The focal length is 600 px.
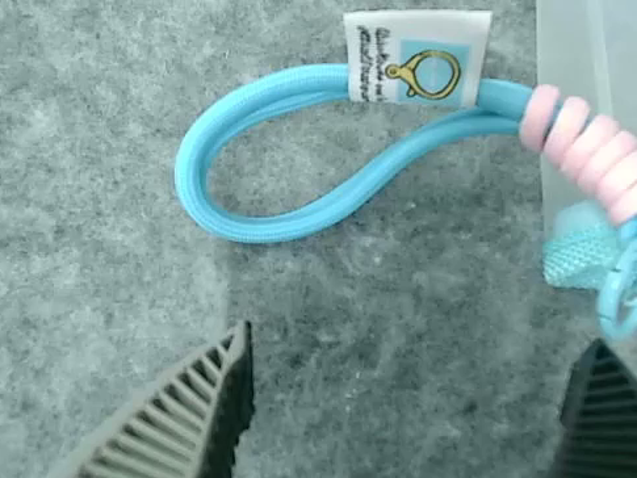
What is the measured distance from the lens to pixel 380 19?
109 mm

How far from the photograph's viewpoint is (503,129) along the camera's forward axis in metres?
0.132

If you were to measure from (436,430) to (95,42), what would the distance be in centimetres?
12.2

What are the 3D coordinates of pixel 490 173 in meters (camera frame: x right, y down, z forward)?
(0.041, -0.015, 0.142)

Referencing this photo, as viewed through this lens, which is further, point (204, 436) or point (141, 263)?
point (141, 263)

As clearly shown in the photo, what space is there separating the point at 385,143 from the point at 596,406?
73 millimetres

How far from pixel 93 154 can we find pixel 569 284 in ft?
0.374

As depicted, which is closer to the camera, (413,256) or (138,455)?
(138,455)

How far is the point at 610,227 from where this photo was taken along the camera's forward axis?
12.5 centimetres

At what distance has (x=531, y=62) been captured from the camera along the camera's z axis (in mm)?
149

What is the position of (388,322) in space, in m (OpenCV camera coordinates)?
(0.016, 0.019, 0.136)

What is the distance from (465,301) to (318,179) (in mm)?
45

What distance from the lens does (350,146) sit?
14.3 cm

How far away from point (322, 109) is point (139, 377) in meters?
0.076

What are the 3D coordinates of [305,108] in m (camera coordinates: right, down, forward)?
(-0.003, -0.031, 0.145)

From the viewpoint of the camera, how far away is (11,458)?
0.423ft

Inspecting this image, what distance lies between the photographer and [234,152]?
0.143 metres

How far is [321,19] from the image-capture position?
0.491 ft

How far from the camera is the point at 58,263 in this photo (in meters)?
0.137

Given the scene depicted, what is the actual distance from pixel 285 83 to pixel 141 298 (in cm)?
5.8

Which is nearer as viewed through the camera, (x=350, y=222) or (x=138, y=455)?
(x=138, y=455)
